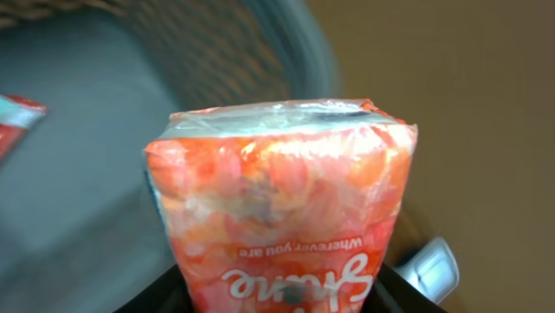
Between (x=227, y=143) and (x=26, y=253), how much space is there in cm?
37.8

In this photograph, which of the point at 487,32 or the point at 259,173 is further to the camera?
the point at 487,32

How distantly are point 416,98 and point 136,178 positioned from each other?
45.3cm

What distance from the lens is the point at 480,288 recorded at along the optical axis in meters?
0.642

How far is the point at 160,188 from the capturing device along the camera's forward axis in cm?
6.2

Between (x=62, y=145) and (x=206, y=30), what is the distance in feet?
0.705

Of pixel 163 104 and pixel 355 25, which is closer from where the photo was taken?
pixel 163 104

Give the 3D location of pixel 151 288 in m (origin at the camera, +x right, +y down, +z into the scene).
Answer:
(-0.028, 0.029, 0.066)

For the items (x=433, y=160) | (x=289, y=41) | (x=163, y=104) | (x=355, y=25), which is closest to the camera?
(x=289, y=41)

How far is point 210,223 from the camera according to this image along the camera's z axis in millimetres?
63

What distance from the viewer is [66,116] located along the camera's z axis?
352mm

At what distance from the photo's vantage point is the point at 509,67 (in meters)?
0.381

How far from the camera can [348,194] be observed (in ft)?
0.204

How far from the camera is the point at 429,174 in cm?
57.3

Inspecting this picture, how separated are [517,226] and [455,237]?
0.429 ft

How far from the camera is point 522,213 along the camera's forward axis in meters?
0.480

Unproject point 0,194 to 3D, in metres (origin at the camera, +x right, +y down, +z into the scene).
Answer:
(-0.291, 0.040, 0.314)

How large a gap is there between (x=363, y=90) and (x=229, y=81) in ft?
1.112

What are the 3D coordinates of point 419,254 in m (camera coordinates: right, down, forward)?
(0.295, 0.205, 0.608)

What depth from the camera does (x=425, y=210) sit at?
0.631 meters

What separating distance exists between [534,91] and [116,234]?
1.833 feet

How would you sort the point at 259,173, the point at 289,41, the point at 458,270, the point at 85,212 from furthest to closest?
the point at 458,270 > the point at 85,212 > the point at 289,41 > the point at 259,173

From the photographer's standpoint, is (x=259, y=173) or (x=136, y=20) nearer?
(x=259, y=173)
